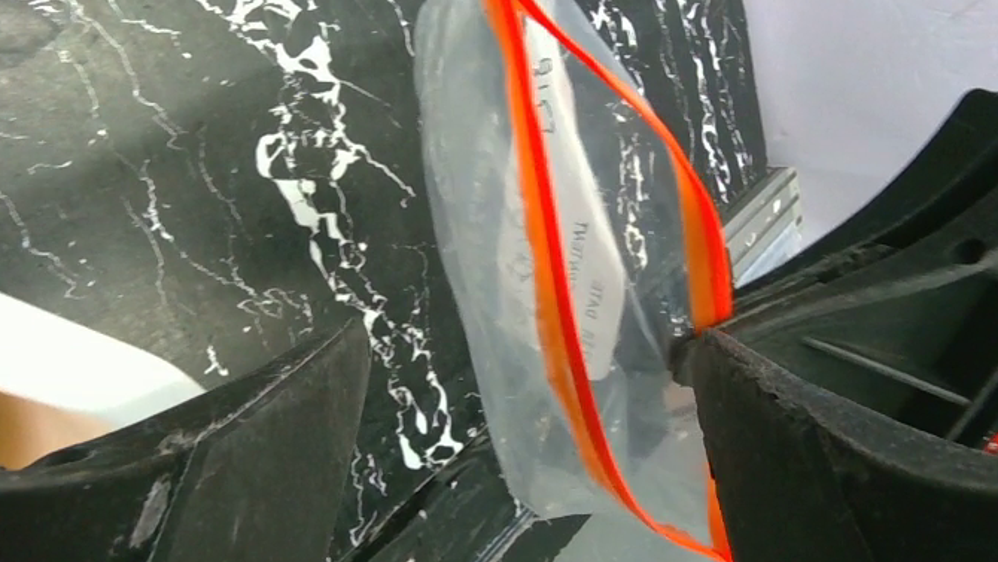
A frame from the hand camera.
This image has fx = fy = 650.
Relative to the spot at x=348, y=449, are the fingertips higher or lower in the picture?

In the picture, the fingertips appear higher than the spot at x=348, y=449.

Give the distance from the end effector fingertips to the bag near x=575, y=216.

It's 2.9 centimetres.

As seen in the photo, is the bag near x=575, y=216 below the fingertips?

No.

